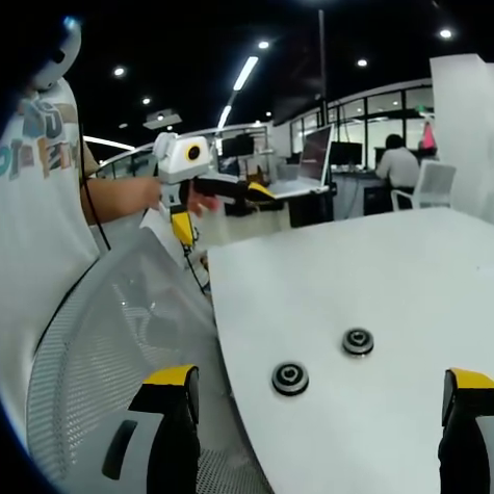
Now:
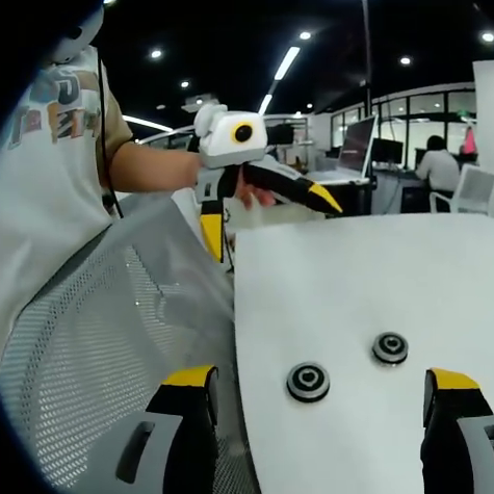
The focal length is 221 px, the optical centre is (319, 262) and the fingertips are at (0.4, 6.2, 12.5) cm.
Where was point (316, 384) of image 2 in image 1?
[297, 379]
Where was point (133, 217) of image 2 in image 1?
[118, 248]
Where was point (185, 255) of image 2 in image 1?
[165, 277]
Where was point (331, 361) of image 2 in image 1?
[307, 357]
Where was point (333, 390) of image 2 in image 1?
[312, 383]
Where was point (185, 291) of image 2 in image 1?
[167, 312]
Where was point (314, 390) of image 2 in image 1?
[295, 384]
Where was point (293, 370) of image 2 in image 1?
[276, 369]
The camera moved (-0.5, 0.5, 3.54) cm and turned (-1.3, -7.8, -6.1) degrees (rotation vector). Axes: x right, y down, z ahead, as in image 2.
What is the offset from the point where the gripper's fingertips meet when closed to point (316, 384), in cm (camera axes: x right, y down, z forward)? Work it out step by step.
Same point in image 1: (297, 379)
Lens distortion: large, but it mostly cancels out here
With the camera's turn undone = (297, 379) rotated by (1.3, 7.8, 6.1) degrees = (315, 370)
Parallax in y = 370 - 384 = -14 px
Pixels from centre = 370 - 262 = 108 px
Depth = (focal length × move down - pixels from centre × move ahead) / parallax = (221 × 0.5 - 108 × 3.54) / (-14) = (110.5 - 382.32) / (-14) = -271.82 / (-14) = 19.4 cm
Right of the camera ≈ -0.3 cm
Down from the camera ≈ 12.0 cm
Offset = (right, down, depth) - fingertips = (-0.3, 12.0, 19.4) - (0.4, 6.2, 12.5) = (-0.7, 5.8, 6.9) cm
Is that point where the fingertips would close? no
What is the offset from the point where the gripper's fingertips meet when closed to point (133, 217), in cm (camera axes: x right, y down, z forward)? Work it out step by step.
Same point in image 1: (118, 248)
Lens distortion: too large to triangulate
Depth by eye ≈ 19.2 cm
Right of the camera ≈ -22.4 cm
Down from the camera ≈ -5.3 cm
Offset = (right, down, depth) - fingertips = (-22.4, -5.3, 19.2) - (0.4, 6.2, 12.5) = (-22.8, -11.5, 6.7) cm
Is that point where the fingertips would close? no
